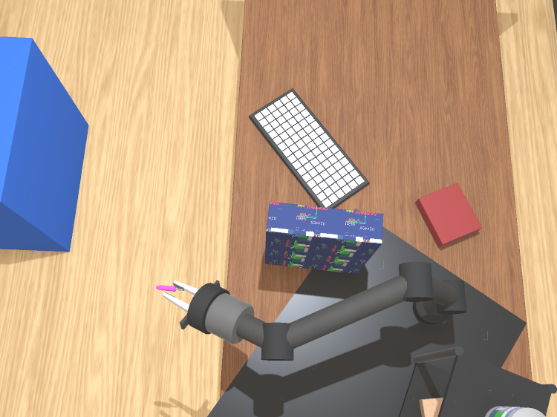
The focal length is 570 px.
> Report the depth value at the keyboard at column 309, row 150. Measure in metres. Digits only.
1.32
> Would you say the surface at column 294, row 99 sits under 0.7 meters away from the camera?
No
> Guess how far the box at column 448, row 215 is from the lens. Measure in metres. Digits only.
1.27
> Find the depth of the surface at column 274, row 245. Measure in metres. Digits only.
1.09
> The keyboard at column 309, row 150 to the box at column 448, row 215, how far (metres)? Digits only.
0.35
